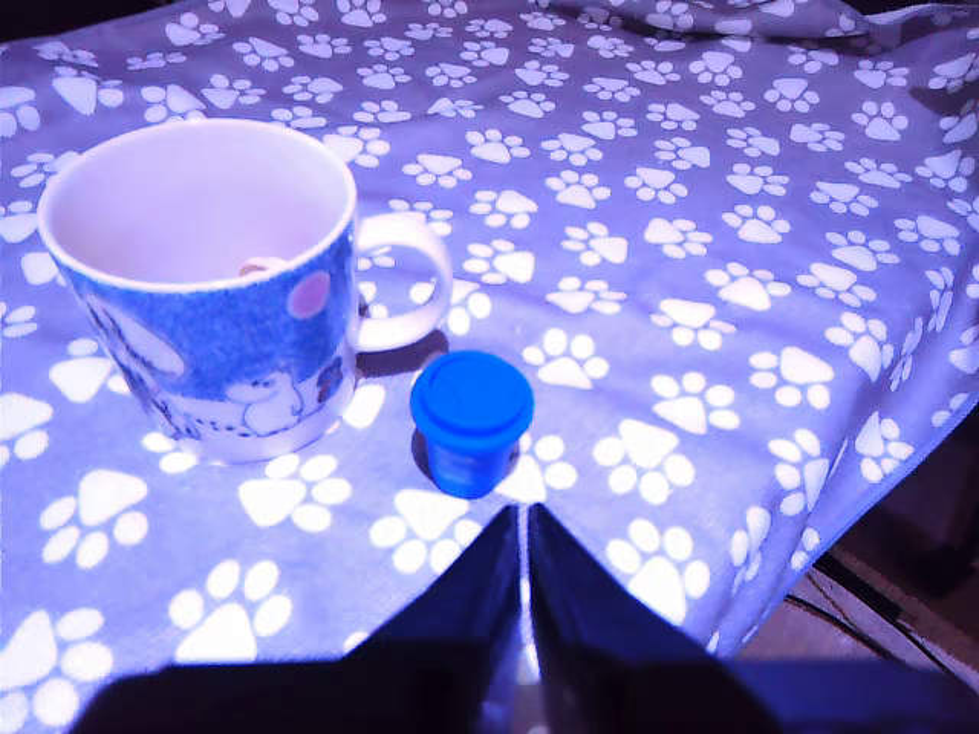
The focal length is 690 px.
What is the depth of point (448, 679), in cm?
6.3
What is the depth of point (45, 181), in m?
0.320
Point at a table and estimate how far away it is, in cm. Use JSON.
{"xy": [735, 185], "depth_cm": 37.0}
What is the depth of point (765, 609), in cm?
25.3
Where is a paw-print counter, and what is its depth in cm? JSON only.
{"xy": [735, 228], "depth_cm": 34.1}
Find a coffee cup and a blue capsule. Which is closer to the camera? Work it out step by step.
Coffee cup: pixel (201, 291), depth ≈ 16.6 cm
Blue capsule: pixel (470, 418), depth ≈ 19.5 cm
Comparison: 16.6 < 19.5
Answer: coffee cup
